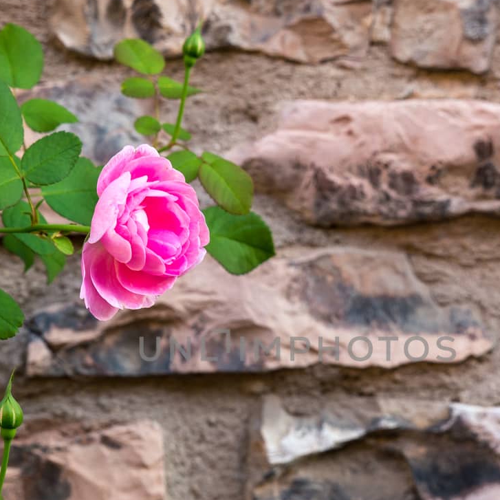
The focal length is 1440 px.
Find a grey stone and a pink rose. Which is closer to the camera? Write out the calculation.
Grey stone: pixel (438, 159), depth: about 99.5 cm
Pink rose: pixel (139, 233), depth: about 71.5 cm
Depths: 71.5 < 99.5
Closer: pink rose
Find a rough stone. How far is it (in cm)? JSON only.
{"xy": [267, 321], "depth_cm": 99.3}
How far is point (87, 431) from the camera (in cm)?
100.2
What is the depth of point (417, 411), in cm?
100.6
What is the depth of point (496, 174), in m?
0.99
